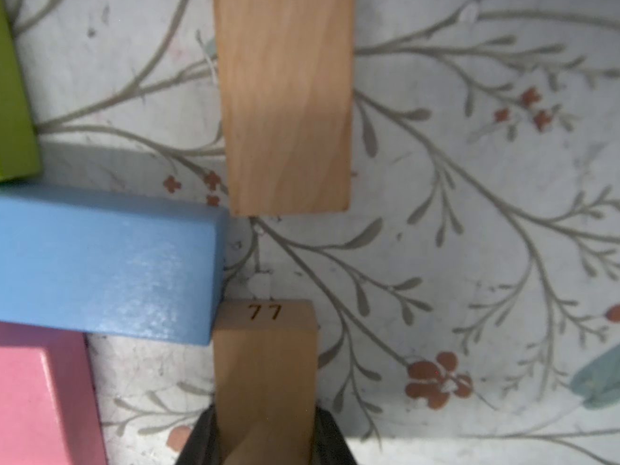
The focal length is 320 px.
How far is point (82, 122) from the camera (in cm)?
7.4
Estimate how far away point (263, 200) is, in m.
0.06
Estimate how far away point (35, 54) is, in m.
0.07
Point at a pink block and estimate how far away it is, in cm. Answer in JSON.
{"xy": [15, 371], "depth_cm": 7.7}
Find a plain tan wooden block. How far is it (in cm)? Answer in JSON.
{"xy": [281, 12], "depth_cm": 5.4}
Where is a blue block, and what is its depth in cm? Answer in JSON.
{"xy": [90, 261], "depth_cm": 6.8}
